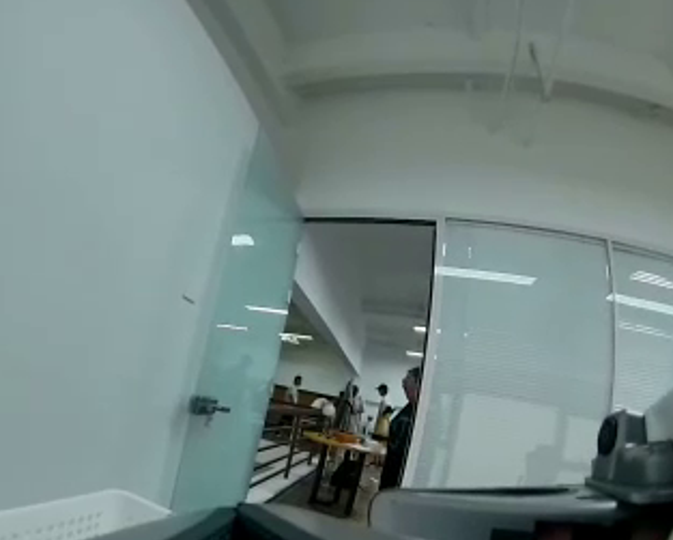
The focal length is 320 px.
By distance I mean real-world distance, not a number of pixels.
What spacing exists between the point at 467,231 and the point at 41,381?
92.22 inches

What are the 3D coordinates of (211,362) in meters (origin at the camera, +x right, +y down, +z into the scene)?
(-0.487, 0.362, 1.185)

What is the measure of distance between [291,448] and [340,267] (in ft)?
7.043

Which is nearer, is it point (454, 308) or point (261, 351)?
point (261, 351)

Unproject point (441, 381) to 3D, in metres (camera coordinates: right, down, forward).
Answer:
(0.638, 0.624, 1.873)

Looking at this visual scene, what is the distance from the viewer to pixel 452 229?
2219mm

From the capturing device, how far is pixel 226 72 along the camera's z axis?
4.669ft

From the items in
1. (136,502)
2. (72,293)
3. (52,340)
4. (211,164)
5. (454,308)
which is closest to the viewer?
(136,502)

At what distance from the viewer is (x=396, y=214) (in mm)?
2300

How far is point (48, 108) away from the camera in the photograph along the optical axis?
0.585 m

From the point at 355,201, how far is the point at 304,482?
3267 mm

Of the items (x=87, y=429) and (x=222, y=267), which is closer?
(x=87, y=429)

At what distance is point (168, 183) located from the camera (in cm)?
106.6

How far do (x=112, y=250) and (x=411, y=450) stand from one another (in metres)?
1.804

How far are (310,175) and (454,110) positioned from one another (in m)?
1.239

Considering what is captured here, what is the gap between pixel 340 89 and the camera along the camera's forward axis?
2.749 meters

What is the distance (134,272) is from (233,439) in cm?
98.5

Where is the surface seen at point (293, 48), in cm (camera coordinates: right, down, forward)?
(-23.3, -170.8, 237.1)

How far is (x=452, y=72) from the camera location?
2300mm

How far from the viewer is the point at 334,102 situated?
2.747m

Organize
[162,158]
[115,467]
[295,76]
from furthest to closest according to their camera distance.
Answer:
1. [295,76]
2. [162,158]
3. [115,467]

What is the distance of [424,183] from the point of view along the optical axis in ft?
7.752

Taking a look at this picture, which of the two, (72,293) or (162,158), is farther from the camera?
(162,158)
